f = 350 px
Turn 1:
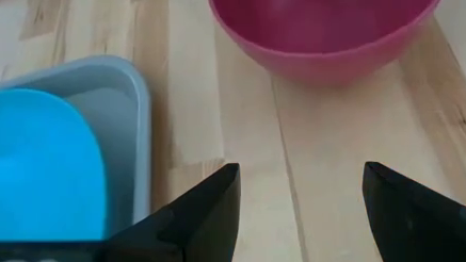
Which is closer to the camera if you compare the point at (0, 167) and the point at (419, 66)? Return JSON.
{"value": "point at (419, 66)"}
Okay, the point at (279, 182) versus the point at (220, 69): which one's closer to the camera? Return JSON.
{"value": "point at (279, 182)"}
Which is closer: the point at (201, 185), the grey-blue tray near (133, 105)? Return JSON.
{"value": "point at (201, 185)"}
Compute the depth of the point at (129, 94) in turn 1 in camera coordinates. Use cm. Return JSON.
{"value_cm": 30}
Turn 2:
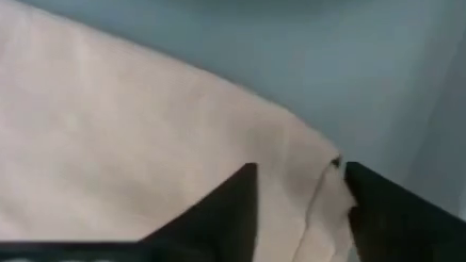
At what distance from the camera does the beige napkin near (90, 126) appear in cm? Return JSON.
{"value_cm": 14}
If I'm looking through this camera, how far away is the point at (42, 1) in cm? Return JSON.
{"value_cm": 15}
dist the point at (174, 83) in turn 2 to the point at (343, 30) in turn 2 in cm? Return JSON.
{"value_cm": 7}
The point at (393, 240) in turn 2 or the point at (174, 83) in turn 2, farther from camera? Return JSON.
{"value": "point at (174, 83) in turn 2"}
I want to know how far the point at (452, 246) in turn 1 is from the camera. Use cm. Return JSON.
{"value_cm": 6}
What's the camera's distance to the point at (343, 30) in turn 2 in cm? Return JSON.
{"value_cm": 13}
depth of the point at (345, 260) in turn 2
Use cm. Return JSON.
{"value_cm": 11}
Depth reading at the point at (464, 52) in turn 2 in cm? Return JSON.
{"value_cm": 12}
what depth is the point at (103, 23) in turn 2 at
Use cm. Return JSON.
{"value_cm": 14}
